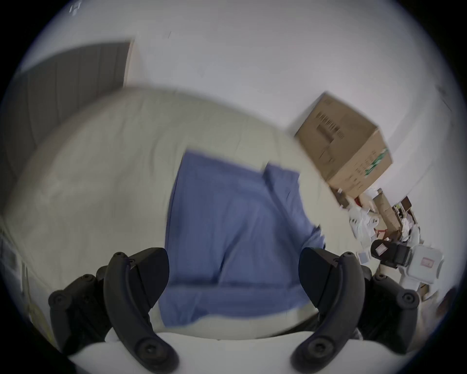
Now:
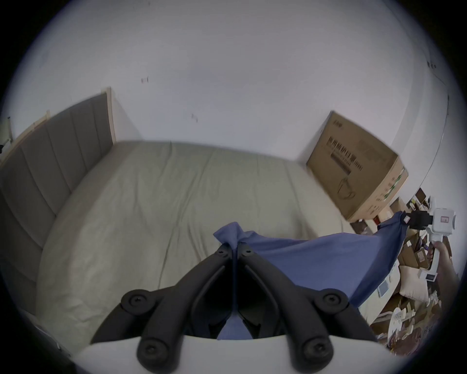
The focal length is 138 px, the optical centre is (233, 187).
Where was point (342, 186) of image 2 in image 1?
[324, 152]
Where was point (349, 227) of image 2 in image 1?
[328, 190]
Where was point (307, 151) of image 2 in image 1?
[297, 123]
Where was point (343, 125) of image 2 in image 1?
[332, 103]
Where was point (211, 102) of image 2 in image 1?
[217, 62]
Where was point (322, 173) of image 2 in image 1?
[307, 142]
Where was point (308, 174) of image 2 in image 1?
[294, 140]
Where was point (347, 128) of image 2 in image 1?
[335, 105]
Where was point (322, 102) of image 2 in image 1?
[316, 81]
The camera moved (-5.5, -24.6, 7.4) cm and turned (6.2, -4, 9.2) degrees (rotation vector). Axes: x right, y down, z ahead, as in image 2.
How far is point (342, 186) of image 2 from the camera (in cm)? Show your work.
Match in image 1: (324, 152)
Lens distortion: too large to triangulate
Estimated depth ≈ 70.0 cm
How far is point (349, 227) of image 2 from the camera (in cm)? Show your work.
Match in image 1: (328, 190)
Lens distortion: too large to triangulate
Estimated depth ≈ 59.7 cm
